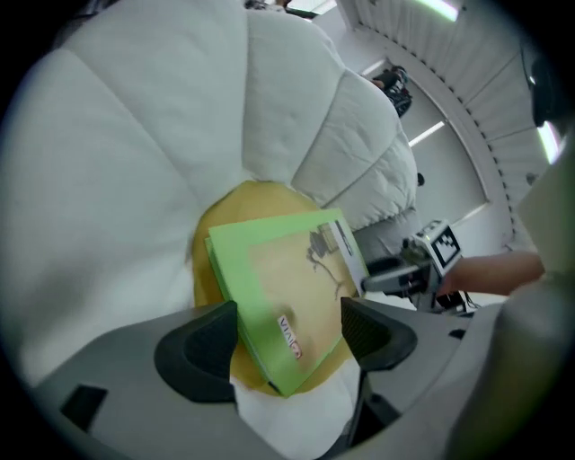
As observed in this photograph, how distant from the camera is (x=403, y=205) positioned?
334mm

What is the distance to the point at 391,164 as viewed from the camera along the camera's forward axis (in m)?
0.29

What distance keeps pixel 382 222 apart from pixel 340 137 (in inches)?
10.35

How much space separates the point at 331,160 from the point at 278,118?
14.5 centimetres

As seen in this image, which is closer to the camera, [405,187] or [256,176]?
[256,176]

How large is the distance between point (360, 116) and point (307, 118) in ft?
0.43

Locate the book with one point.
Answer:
(287, 278)

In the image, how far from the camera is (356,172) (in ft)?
0.94

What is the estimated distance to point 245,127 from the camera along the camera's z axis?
0.15 m

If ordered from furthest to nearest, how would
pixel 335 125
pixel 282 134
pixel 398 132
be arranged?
pixel 398 132 > pixel 335 125 > pixel 282 134

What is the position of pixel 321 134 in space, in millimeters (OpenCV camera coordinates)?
(62, -187, 227)

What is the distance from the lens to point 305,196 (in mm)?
303

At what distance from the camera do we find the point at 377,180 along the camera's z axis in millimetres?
298

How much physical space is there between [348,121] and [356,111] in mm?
33

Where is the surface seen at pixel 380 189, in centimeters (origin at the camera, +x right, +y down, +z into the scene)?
(23.6, -10.7, 30.4)

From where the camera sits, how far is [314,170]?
26.9 centimetres

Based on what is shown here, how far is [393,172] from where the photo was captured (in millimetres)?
291

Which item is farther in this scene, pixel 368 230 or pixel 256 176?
pixel 368 230
